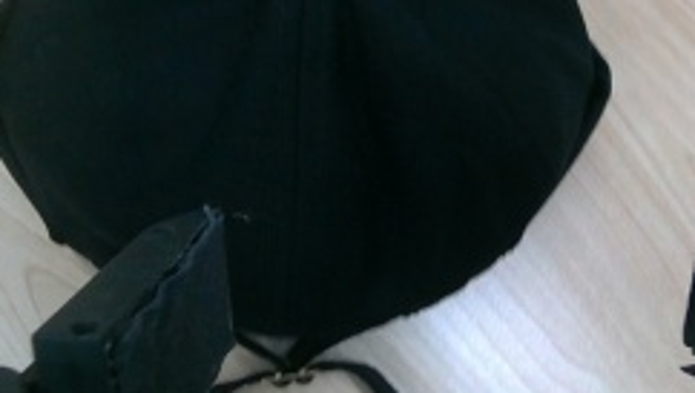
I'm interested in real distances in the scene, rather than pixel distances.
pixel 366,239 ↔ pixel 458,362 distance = 9 cm.
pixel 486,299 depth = 24 cm.
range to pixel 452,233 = 18 cm.
